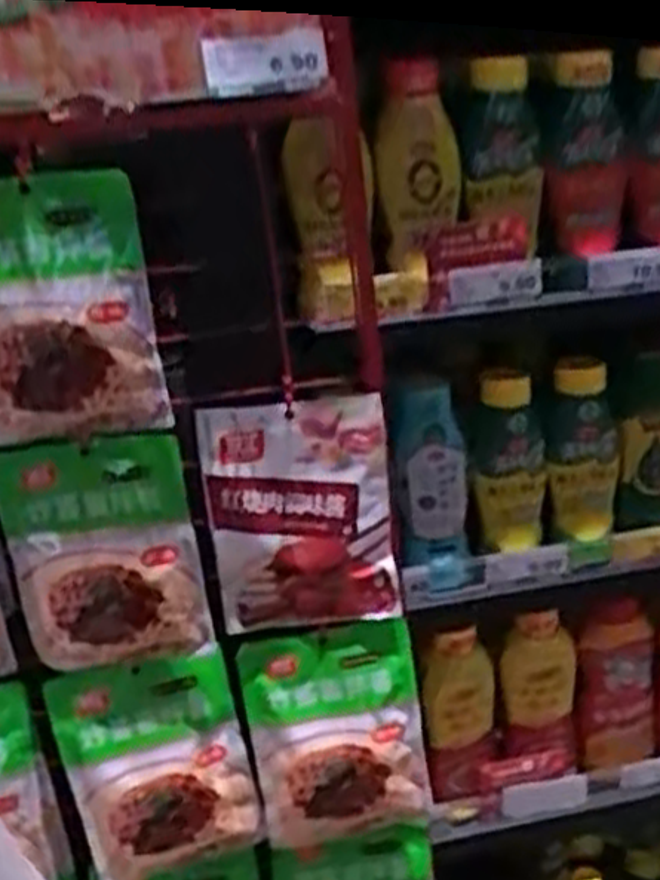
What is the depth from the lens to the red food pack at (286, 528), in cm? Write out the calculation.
Edge pixels: (287, 404), (311, 626)
True size across the line of sight ≈ 19.3 cm
Size in pixels = √((311 - 287)² + (626 - 404)²) = 223 px
Focal length ≈ 1140 px
Distance = focal length × true size / size in pixels = 1140 × 19.3 / 223 = 98.7 cm
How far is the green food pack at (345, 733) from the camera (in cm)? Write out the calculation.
Edge pixels: (319, 629), (354, 834)
True size across the line of sight ≈ 19.3 cm
Size in pixels = √((354 - 319)² + (834 - 629)²) = 208 px
Distance = focal length × true size / size in pixels = 1140 × 19.3 / 208 = 105.8 cm
